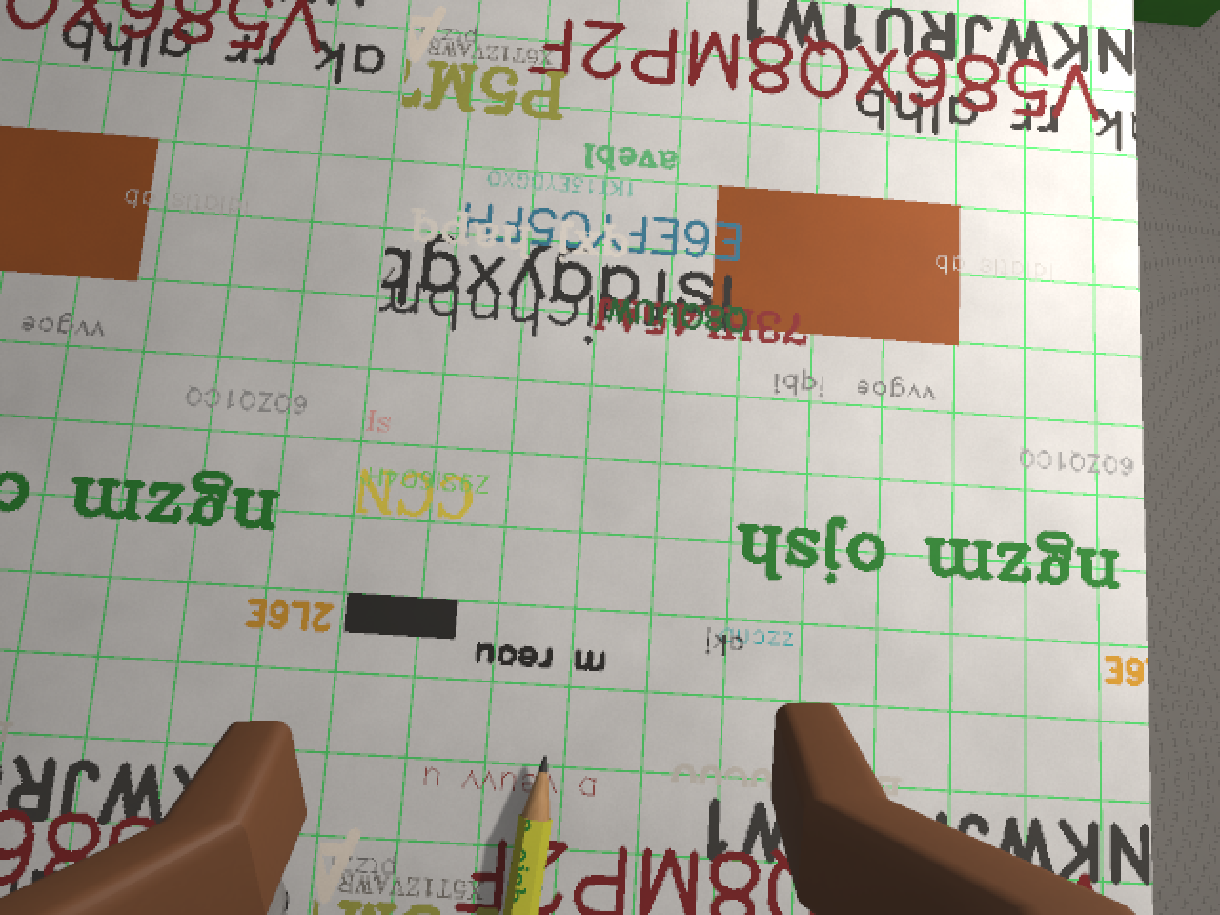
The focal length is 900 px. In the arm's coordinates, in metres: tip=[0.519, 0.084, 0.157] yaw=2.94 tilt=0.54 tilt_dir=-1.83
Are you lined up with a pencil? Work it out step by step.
Pencil: at (530, 849)
Going straight down, the gripper lands at: (556, 664)
Error right in the image ≈ -0.009 m
Error up in the image ≈ -0.053 m
Image right, in the arm's axes = (cos(yaw), sin(yaw)) = (cos(2.94), sin(2.94)) = (-0.980, 0.200)
Image up, in the arm's axes = (-sin(yaw), cos(yaw)) = (-0.200, -0.980)
Move = error right × image right + error up × image up = -0.009 × (-0.980, 0.200) + (-0.053) × (-0.200, -0.980) = (0.019, 0.050) m
Target = tip + move = (0.519, 0.084) + (0.019, 0.050) = (0.538, 0.134) m
Distance to move = √(0.019² + 0.050²) = 0.053 m
Lined up (within 0.02 m)? 0.053 ≥ 0.02, so no
